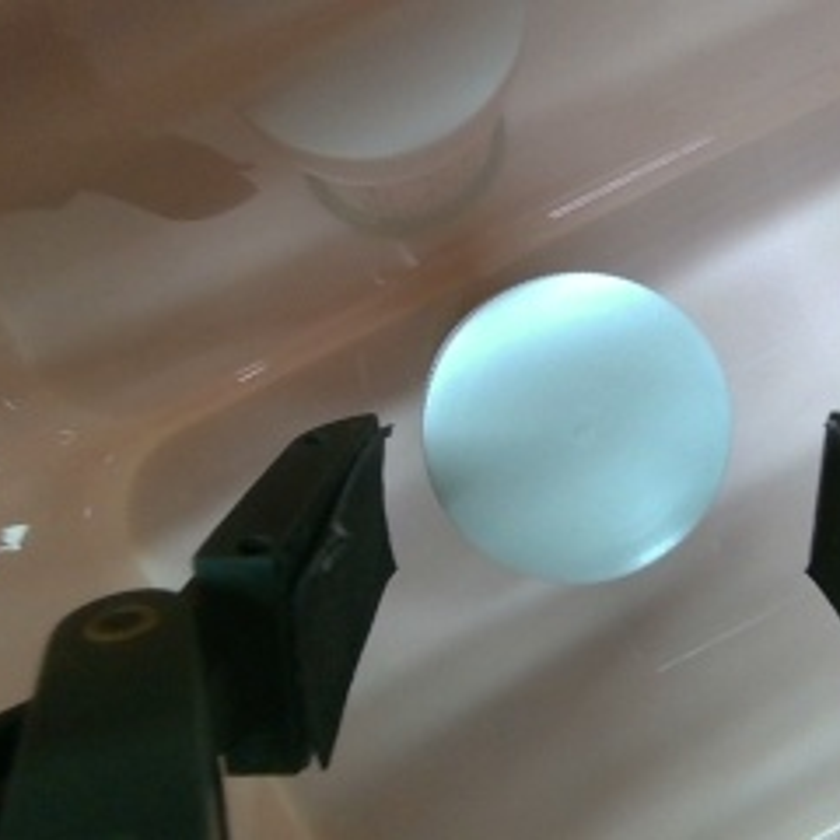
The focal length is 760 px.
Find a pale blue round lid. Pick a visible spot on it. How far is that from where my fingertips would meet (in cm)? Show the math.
Where the fingertips would meet: at (593, 470), depth ≈ 11.4 cm
Pale blue round lid: at (579, 425), depth ≈ 9.8 cm
Ahead = object depth - fingertip depth = 9.8 - 11.4 = -1.6 cm
Right of the fingertips ≈ -0.3 cm
Down from the fingertips ≈ -0.7 cm
Straight-line distance = √(ahead² + right² + down²) = √((-1.6)² + (-0.3)² + (-0.7)²) = 1.8 cm
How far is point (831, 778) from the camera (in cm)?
16.8
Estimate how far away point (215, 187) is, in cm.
14.0
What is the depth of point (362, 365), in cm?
14.8
